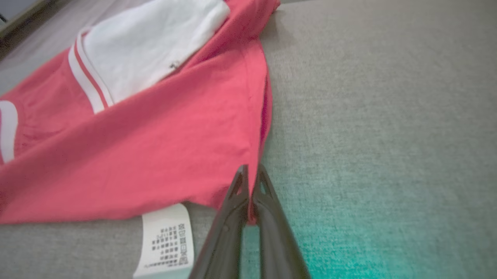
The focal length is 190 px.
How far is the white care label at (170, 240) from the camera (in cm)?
10.1
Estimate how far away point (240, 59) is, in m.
0.15
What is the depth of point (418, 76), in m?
0.13
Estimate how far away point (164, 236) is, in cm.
9.6
